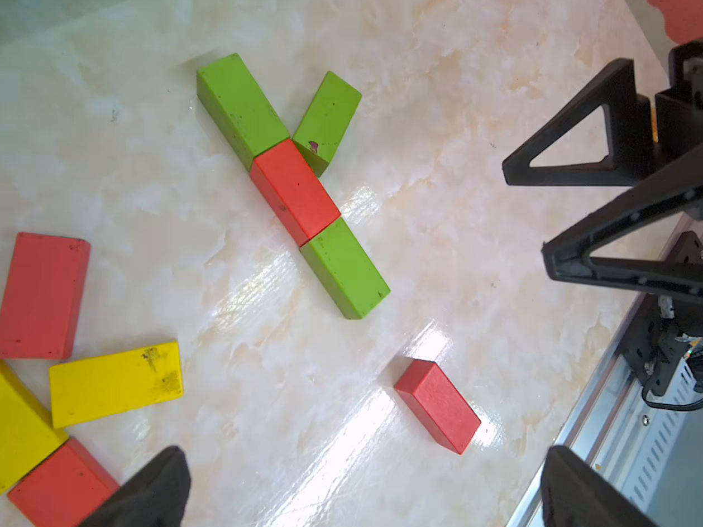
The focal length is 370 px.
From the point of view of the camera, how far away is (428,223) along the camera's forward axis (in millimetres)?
312

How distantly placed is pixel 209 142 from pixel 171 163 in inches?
1.12

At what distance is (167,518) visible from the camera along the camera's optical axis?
90mm

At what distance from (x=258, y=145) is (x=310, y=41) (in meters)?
0.113

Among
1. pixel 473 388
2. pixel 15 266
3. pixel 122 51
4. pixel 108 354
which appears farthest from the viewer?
pixel 473 388

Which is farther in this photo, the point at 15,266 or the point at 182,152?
the point at 182,152

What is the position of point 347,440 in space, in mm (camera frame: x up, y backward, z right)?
(-115, -265, -3)

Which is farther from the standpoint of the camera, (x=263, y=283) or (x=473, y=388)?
(x=473, y=388)

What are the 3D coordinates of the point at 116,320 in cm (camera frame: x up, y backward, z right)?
(-3.1, -22.6, -13.7)

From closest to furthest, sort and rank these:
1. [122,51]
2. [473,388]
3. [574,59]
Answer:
[122,51] → [473,388] → [574,59]

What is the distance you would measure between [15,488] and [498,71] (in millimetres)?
456

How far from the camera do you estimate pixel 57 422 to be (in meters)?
0.199

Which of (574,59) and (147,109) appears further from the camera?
(574,59)

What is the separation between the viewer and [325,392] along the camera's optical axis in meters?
0.264

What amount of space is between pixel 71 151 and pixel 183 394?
0.499 feet

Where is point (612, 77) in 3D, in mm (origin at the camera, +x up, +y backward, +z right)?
(84, -172, 126)

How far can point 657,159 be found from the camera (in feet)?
0.586

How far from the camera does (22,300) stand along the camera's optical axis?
0.660 feet

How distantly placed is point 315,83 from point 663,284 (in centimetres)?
25.7

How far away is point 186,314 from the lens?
0.240m

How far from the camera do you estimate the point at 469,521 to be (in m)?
0.290

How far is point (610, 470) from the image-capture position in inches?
13.67

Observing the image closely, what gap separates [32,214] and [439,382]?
0.881 ft
